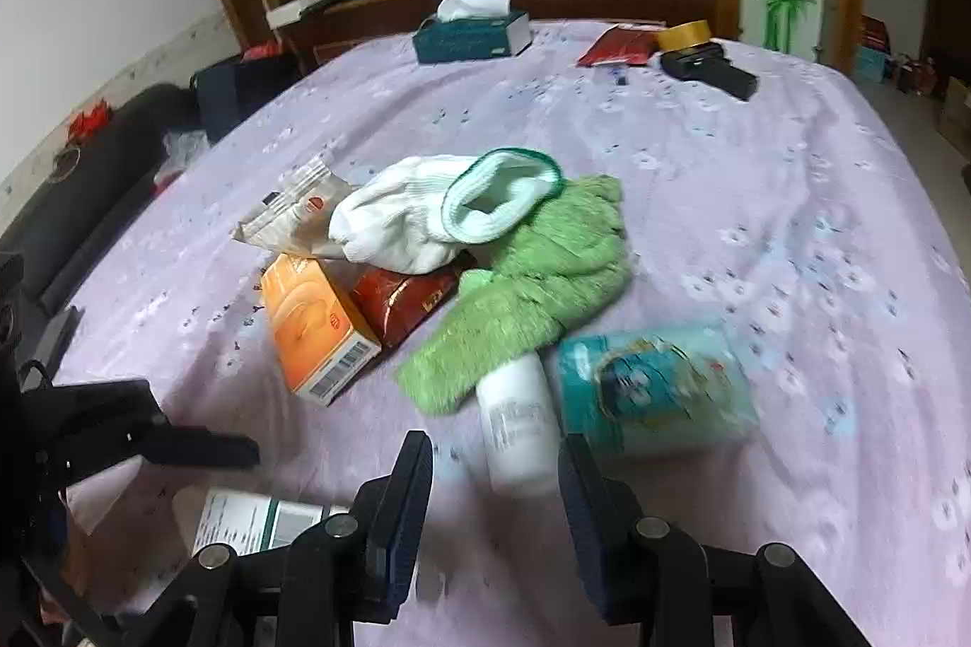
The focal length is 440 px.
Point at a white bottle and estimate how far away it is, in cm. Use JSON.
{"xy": [518, 430], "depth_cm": 15.3}
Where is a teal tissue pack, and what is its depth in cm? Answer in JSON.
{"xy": [656, 394], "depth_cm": 16.0}
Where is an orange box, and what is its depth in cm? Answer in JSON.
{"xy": [317, 334], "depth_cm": 19.8}
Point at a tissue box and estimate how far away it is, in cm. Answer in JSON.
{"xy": [476, 34], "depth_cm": 46.3}
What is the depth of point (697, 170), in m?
0.275
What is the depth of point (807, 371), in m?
0.168
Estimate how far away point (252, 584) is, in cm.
6.2
